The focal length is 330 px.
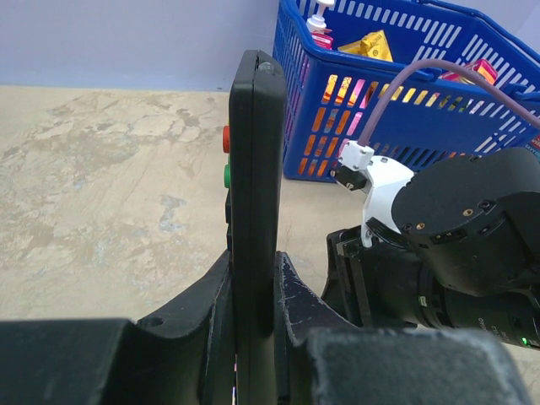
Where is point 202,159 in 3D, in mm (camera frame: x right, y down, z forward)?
(-104, -65, 474)

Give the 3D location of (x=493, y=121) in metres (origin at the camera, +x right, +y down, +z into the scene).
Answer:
(0.282, -0.109, 0.421)

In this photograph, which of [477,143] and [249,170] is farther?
[477,143]

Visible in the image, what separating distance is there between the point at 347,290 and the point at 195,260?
180 millimetres

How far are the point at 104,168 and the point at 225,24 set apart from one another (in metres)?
0.312

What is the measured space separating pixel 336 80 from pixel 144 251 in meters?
0.279

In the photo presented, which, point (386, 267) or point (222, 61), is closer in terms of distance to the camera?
point (386, 267)

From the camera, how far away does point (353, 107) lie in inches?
15.07

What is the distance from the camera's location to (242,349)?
114 millimetres

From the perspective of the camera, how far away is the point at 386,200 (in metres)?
0.245

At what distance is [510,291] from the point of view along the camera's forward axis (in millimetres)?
166

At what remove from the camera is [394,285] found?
0.780 feet

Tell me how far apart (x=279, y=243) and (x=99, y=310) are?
208 mm

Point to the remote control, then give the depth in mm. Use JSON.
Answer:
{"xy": [256, 160], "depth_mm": 82}

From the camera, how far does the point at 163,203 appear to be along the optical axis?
0.409m

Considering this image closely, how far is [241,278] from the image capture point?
10.2 cm

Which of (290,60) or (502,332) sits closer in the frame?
(502,332)

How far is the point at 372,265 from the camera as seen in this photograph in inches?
9.93
